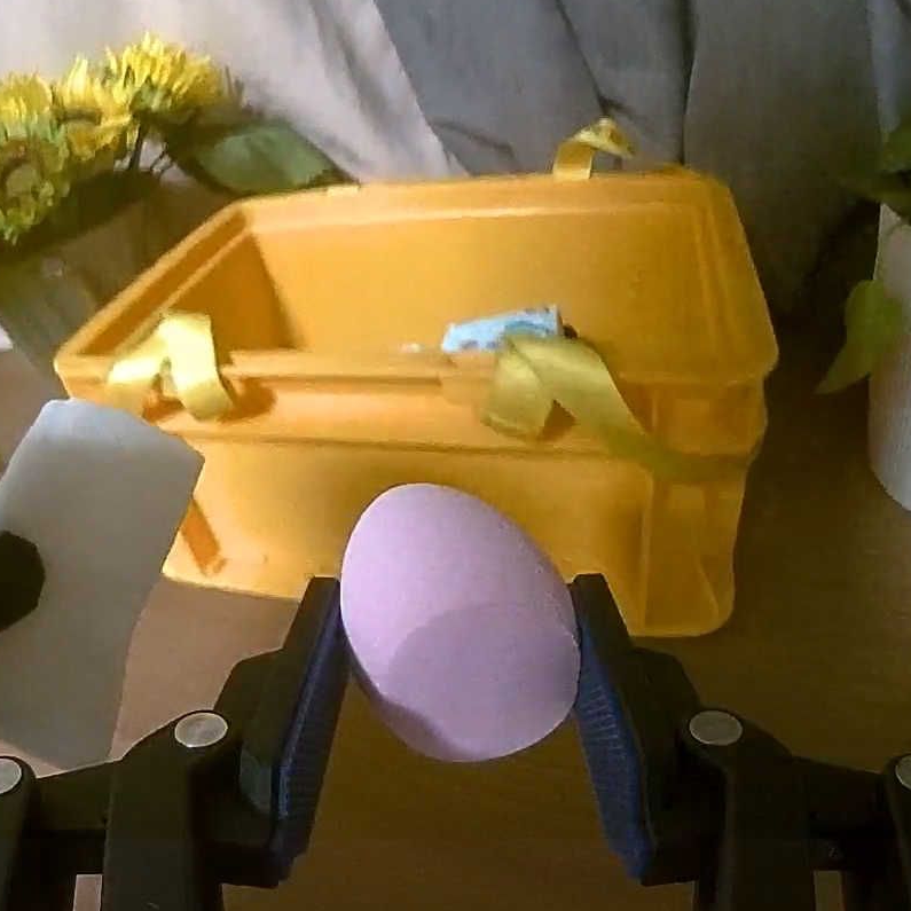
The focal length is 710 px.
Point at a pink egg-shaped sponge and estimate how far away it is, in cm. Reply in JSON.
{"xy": [458, 620], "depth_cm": 9.5}
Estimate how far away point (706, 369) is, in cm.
20.4
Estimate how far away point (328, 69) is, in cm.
43.2
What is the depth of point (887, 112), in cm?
34.9
